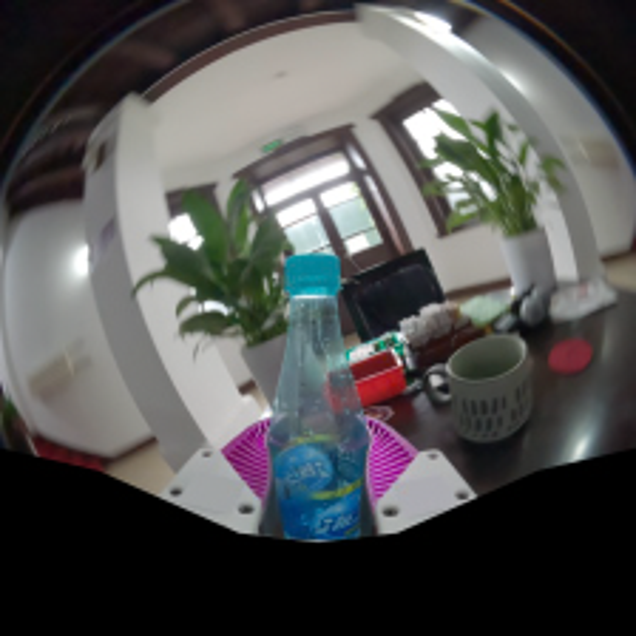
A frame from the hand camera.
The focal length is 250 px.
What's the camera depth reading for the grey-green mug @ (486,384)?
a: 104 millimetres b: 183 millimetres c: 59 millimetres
b
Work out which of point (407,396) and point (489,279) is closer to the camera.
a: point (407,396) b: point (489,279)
a
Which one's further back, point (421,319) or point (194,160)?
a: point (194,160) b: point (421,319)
a
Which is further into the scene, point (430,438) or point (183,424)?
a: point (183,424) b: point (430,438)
a
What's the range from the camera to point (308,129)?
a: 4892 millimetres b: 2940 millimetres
b
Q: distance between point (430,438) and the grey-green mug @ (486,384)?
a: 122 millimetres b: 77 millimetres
a
